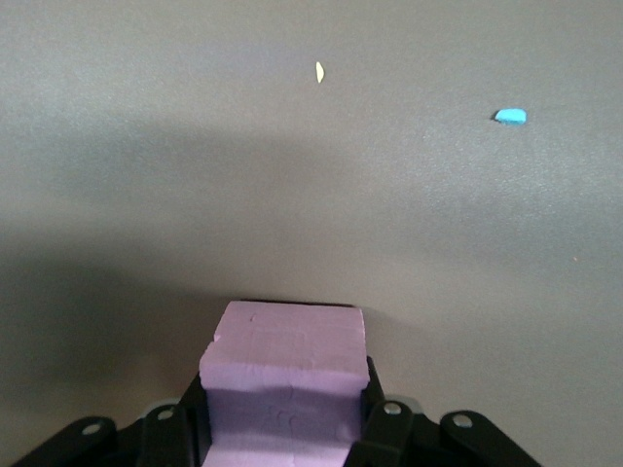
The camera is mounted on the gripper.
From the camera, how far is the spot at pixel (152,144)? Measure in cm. It's 17.8 cm away.
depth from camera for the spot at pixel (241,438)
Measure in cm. Roughly 12.7 cm from the viewpoint.
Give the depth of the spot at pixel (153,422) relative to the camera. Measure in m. The depth is 0.109 m.
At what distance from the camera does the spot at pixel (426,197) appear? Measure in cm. 17.7 cm from the camera.
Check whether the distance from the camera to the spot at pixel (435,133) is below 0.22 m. Yes.
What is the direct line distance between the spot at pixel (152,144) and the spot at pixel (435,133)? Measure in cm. The distance is about 13.3 cm.
